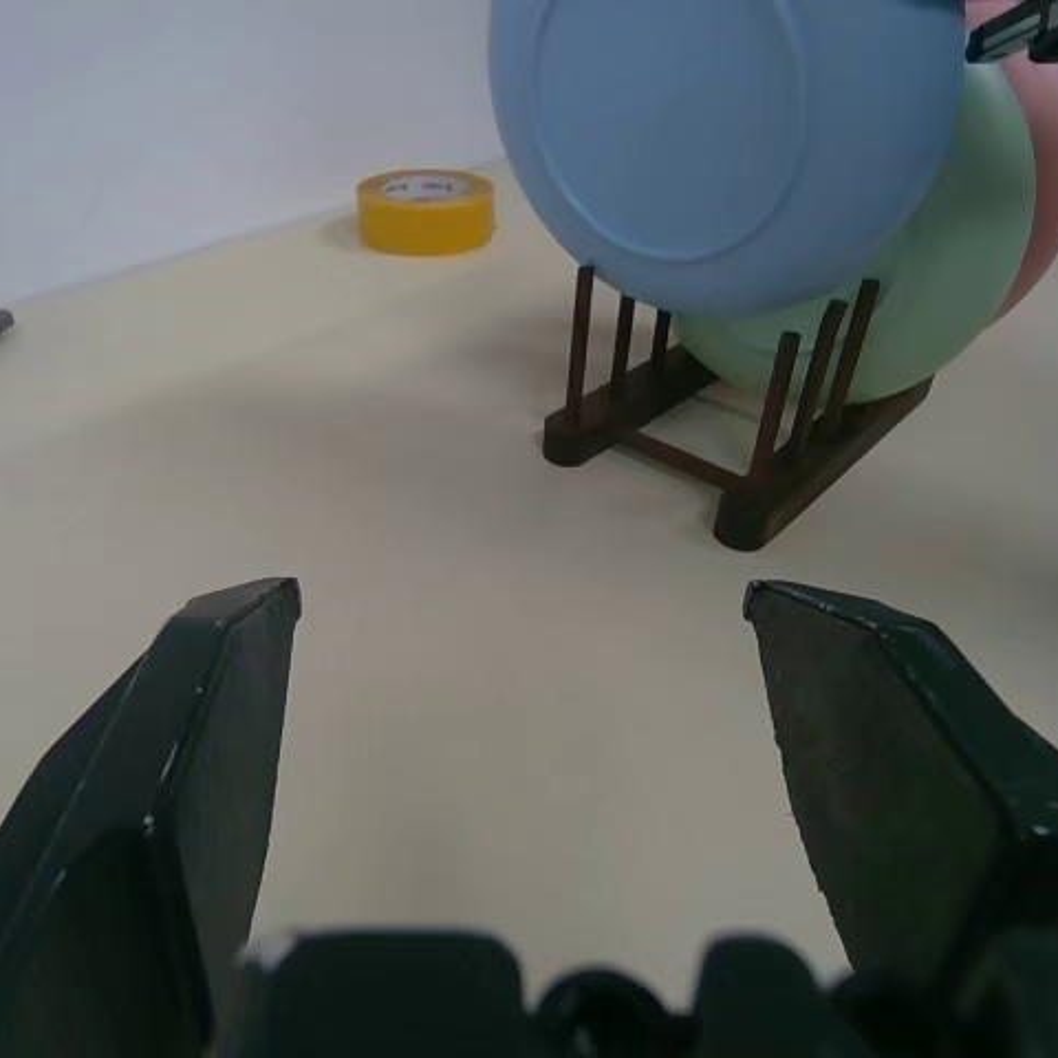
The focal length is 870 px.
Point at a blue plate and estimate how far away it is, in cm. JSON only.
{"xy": [728, 155], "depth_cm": 29.9}
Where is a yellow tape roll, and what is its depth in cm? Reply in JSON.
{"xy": [415, 210], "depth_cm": 63.6}
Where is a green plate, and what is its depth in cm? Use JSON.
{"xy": [924, 336], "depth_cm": 37.6}
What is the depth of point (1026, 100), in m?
0.340
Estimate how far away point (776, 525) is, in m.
0.368
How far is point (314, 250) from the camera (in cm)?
65.5
